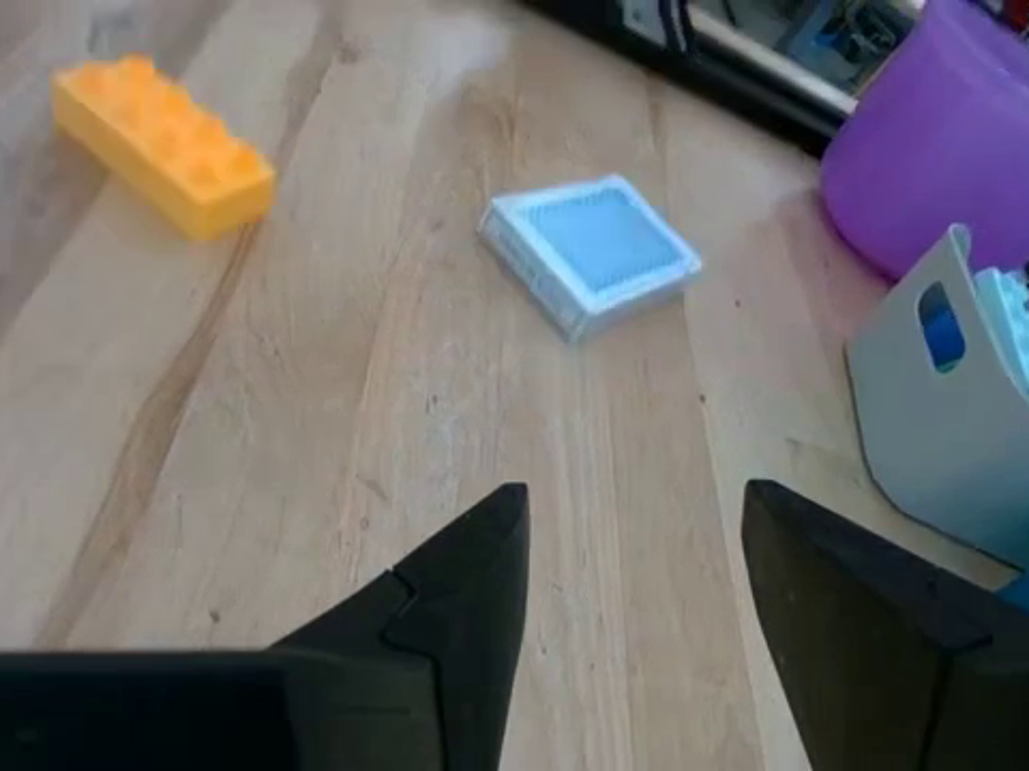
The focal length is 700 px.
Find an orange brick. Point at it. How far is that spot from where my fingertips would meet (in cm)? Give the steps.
Where the fingertips would meet: at (636, 506), depth ≈ 10.9 cm
Orange brick: at (127, 114), depth ≈ 21.8 cm
Forward = object depth - fingertip depth = 21.8 - 10.9 = 10.9 cm
Right of the fingertips ≈ -15.0 cm
Down from the fingertips ≈ -10.5 cm
Total distance = sqrt(forward^2 + right^2 + down^2) = sqrt(10.9^2 + (-15.0)^2 + (-10.5)^2) = 21.3 cm
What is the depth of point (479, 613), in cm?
7.1
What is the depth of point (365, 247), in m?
0.262
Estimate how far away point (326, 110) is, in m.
0.299
